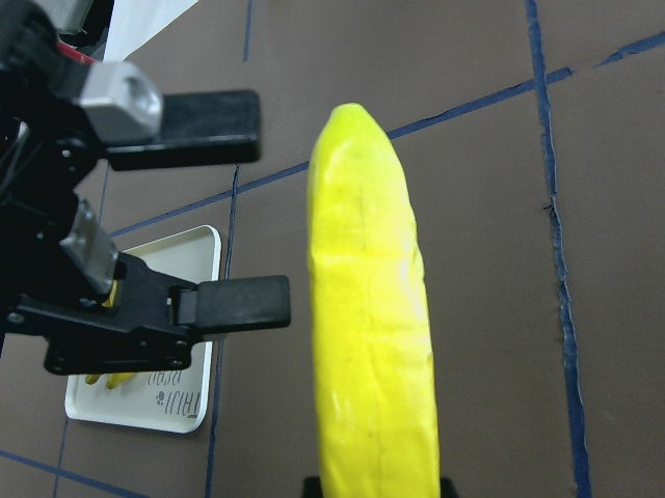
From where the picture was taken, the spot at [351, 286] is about 5 inches away.
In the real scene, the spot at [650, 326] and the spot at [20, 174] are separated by 14 inches, point to point.
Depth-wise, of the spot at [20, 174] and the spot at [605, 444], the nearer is the spot at [20, 174].
